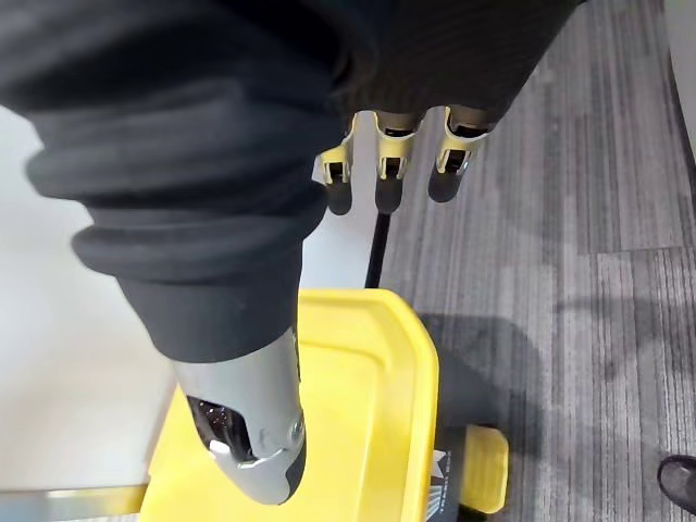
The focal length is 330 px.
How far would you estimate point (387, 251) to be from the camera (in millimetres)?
886

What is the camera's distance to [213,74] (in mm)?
41

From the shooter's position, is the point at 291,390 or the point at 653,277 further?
the point at 653,277

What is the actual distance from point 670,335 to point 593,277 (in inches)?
5.21

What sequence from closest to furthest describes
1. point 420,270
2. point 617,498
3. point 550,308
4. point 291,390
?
point 291,390 → point 617,498 → point 550,308 → point 420,270

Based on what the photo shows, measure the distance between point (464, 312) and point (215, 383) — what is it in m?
0.692

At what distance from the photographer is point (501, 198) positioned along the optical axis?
0.729m

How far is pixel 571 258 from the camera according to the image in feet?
1.965

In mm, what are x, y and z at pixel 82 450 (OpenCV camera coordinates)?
(-283, 198, 360)

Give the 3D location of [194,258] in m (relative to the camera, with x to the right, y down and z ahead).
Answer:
(-0.021, -0.002, 0.048)

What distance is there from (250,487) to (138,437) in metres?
0.430

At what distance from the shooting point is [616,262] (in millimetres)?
553

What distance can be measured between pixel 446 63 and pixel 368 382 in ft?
0.846

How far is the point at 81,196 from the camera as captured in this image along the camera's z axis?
0.046 meters

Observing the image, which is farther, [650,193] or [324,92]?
[650,193]

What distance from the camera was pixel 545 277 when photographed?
61.4cm

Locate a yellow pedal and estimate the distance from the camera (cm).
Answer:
(486, 471), 51.1 cm

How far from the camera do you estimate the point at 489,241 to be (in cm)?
71.0
